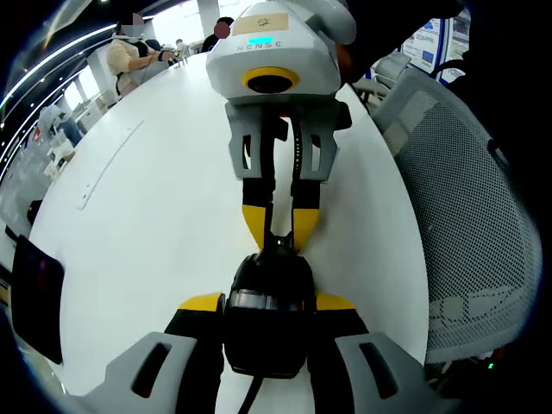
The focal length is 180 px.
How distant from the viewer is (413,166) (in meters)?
0.24

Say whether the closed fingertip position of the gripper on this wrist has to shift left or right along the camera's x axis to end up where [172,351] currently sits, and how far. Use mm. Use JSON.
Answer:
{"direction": "left", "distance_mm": 41}

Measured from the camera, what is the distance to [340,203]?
0.21 meters

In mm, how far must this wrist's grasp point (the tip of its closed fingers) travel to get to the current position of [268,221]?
68

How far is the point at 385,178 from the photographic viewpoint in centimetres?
23.1

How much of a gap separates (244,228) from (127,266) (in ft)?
0.54

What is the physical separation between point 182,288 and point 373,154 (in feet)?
1.06

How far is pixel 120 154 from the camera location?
30.7 cm

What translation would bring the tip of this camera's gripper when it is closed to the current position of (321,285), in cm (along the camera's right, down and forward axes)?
(4.6, 1.8, 5.1)

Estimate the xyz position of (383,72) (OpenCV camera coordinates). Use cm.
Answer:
(126.5, -155.2, 132.2)

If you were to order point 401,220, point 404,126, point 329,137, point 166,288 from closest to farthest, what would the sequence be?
point 329,137 < point 166,288 < point 401,220 < point 404,126

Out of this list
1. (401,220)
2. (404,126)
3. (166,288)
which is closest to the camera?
(166,288)

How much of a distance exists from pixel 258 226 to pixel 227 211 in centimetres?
6.3

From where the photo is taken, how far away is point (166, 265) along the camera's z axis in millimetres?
172

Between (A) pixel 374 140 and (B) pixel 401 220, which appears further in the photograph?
(A) pixel 374 140

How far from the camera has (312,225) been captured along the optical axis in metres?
0.15

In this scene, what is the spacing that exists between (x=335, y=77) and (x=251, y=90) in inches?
1.93

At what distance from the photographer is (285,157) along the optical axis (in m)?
0.25

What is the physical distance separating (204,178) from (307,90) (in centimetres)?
18.9

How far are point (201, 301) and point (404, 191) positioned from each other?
0.28m

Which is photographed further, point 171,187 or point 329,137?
point 171,187

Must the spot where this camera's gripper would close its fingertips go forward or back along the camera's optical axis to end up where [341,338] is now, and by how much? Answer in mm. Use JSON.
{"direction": "back", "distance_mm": 58}

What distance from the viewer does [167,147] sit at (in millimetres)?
289

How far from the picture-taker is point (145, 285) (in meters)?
0.16

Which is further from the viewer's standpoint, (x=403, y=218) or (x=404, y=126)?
(x=404, y=126)

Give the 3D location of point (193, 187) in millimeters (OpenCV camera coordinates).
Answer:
(-105, -29, 229)

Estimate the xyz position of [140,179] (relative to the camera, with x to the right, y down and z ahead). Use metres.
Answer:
(-0.223, -0.050, 0.250)
